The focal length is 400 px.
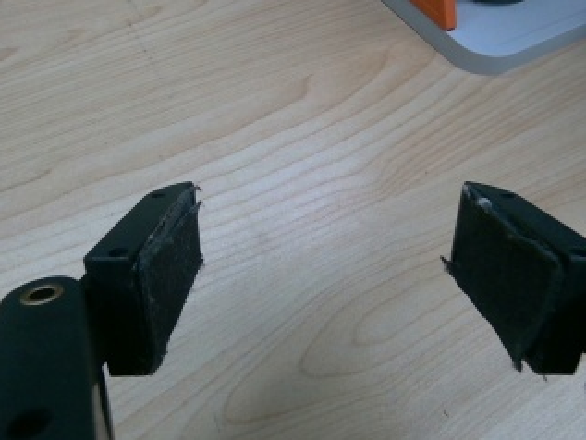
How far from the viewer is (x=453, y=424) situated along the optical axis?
0.132 m

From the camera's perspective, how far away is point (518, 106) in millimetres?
208

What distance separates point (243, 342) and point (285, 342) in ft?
0.050

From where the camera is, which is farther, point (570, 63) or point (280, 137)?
point (570, 63)

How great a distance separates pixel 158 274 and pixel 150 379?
7.6 cm

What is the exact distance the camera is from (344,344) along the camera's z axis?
14.5 cm

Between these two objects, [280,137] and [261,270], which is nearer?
[261,270]

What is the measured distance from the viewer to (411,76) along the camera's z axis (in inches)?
8.56

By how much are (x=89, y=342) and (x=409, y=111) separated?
0.185m

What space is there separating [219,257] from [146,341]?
85 mm

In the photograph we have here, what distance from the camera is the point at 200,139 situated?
0.192 meters

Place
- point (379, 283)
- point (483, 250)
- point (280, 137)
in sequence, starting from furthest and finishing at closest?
1. point (280, 137)
2. point (379, 283)
3. point (483, 250)

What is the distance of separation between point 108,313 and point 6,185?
14.1 cm

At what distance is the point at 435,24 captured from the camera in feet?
0.734

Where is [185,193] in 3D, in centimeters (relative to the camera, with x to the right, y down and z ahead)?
(-2.7, -0.7, 10.0)

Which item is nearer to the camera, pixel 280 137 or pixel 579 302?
pixel 579 302

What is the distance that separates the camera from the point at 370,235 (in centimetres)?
16.8

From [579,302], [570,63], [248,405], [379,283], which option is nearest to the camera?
[579,302]

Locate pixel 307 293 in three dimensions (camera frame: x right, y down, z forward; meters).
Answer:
(0.006, 0.028, 0.154)

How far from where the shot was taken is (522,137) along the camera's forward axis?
197mm

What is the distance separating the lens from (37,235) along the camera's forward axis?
165 mm

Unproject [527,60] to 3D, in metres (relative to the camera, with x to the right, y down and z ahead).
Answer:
(0.133, -0.091, 0.225)

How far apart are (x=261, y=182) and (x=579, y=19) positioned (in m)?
0.217
